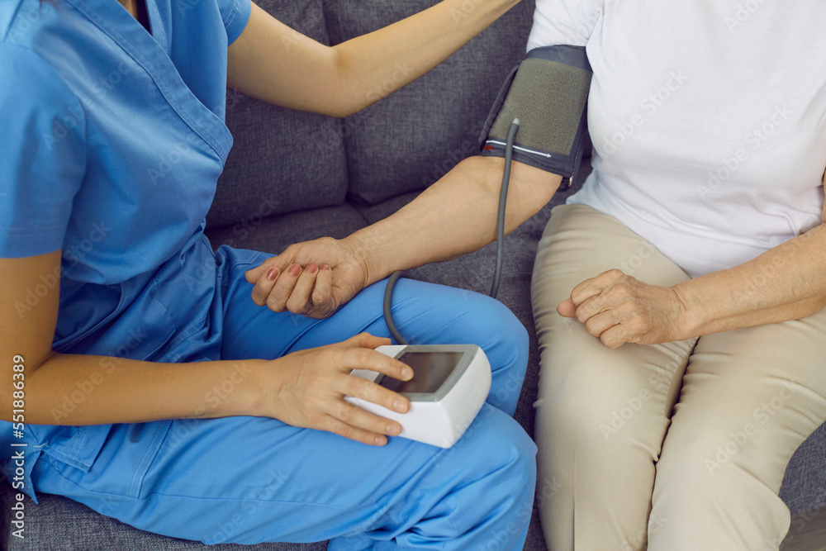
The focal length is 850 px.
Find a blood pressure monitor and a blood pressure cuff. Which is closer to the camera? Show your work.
Blood pressure monitor: at (434, 391), depth ≈ 75.3 cm
Blood pressure cuff: at (543, 111), depth ≈ 102.9 cm
Comparison: 75.3 < 102.9
Closer: blood pressure monitor
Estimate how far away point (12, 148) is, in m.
0.678
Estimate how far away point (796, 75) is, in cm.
94.3
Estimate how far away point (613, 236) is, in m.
1.085
